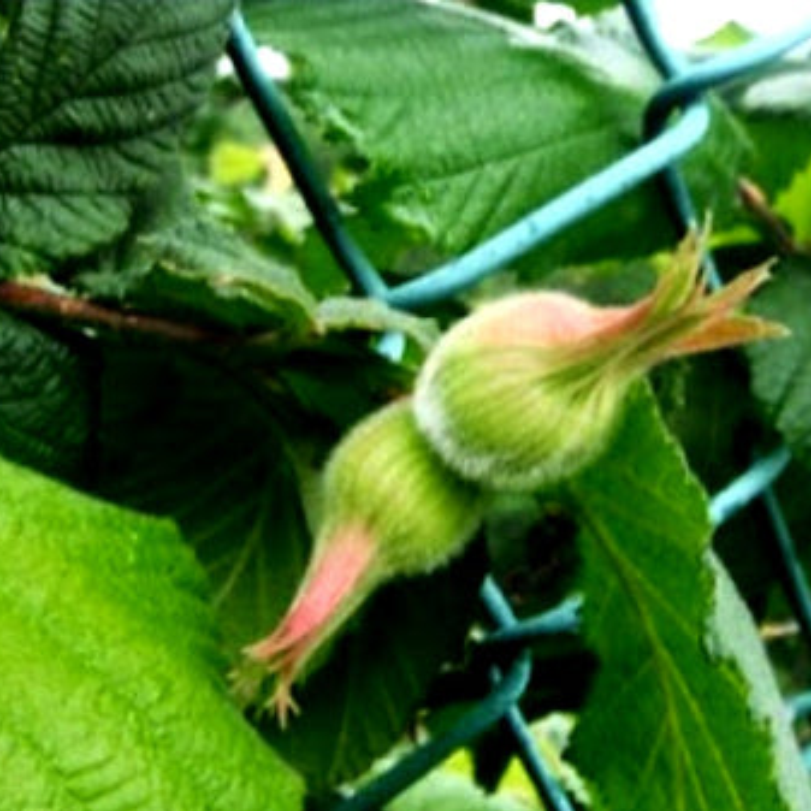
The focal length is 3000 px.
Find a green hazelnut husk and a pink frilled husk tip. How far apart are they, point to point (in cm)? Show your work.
Green hazelnut husk: pixel (564, 369), depth: about 33.9 cm
Pink frilled husk tip: pixel (309, 617), depth: about 33.0 cm
Difference in the image plane: about 4.0 cm
Depth difference = 33.9 - 33.0 = 0.9 cm
Total distance = sqrt(difference in the image plane^2 + depth difference^2) = sqrt(4.0^2 + 0.9^2) = 4.1 cm
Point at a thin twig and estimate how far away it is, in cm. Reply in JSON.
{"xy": [102, 316], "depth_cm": 36.0}
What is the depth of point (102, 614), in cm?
32.7
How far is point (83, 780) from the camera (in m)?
0.31
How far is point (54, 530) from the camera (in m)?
0.33
